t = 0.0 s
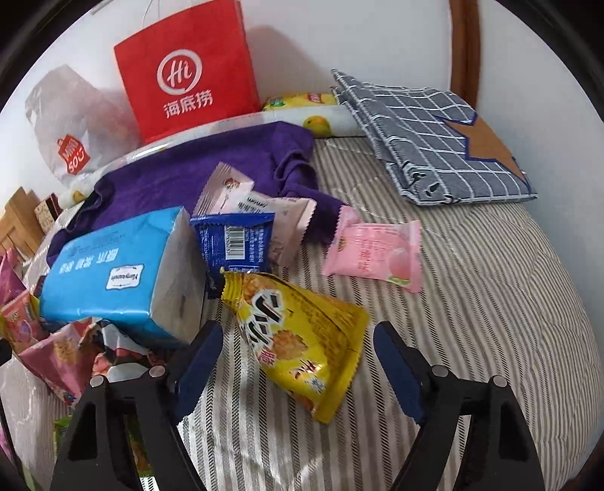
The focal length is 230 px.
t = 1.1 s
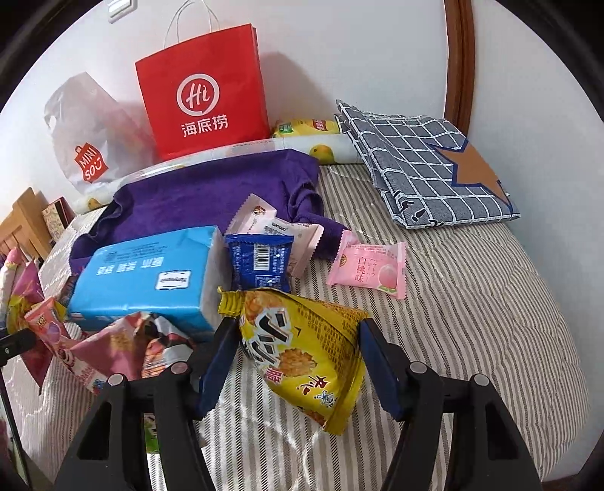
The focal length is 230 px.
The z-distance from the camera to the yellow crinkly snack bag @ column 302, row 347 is 3 in.
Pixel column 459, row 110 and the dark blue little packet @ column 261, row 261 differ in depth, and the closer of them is the dark blue little packet @ column 261, row 261.
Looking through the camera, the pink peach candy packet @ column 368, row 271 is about 8 in away.
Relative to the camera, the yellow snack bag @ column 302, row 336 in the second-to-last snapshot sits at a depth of 4 in.
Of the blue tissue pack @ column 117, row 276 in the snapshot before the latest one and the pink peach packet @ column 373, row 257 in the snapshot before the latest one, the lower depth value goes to the blue tissue pack.
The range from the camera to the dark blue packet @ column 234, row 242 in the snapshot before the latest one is 5 in.
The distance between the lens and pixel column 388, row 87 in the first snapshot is 13 in.
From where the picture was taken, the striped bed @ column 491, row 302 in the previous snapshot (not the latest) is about 5 in away.
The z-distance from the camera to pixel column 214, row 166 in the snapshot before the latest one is 11 in.
